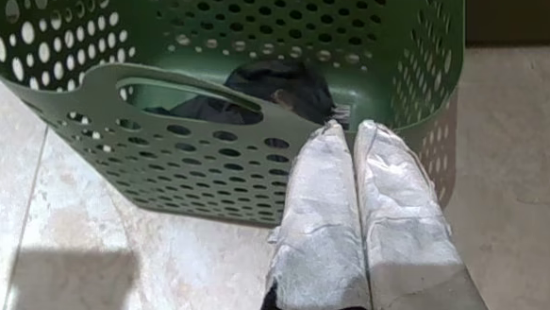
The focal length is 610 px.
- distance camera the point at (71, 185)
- It's roughly 738 mm from the lens.
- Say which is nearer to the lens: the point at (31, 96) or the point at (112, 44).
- The closer one is the point at (31, 96).
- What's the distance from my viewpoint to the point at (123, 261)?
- 692 mm from the camera.
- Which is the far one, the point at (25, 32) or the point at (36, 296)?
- The farther one is the point at (36, 296).
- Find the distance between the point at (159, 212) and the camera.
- I'd estimate 716 mm.
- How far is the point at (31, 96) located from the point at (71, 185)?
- Close to 301 mm.
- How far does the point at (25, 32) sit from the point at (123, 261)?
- Best guess: 275 mm.
